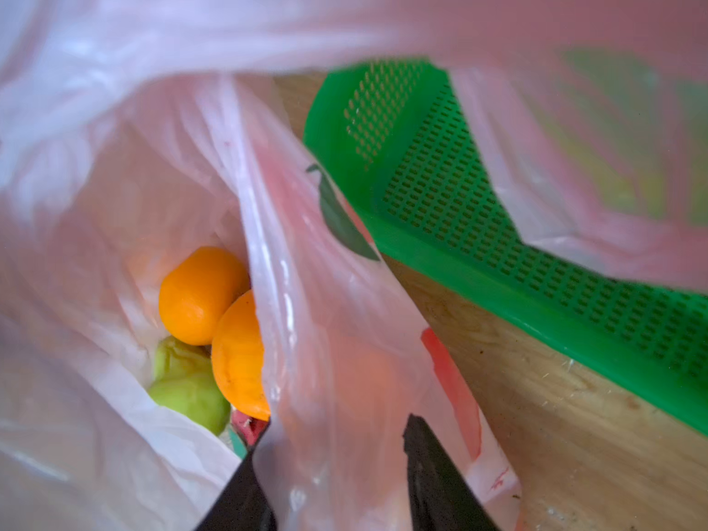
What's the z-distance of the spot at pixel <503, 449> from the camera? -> 241 mm
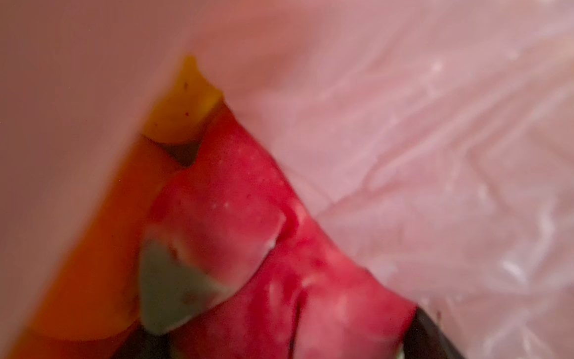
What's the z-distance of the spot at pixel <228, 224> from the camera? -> 79 mm
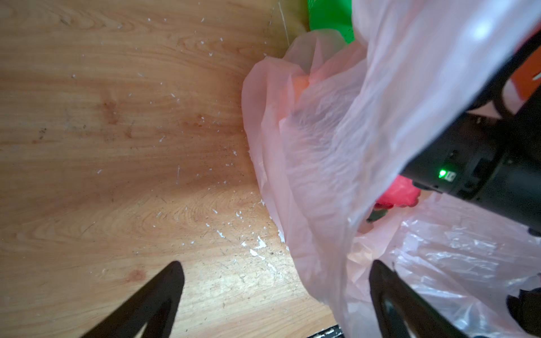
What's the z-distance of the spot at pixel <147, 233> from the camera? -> 206 mm
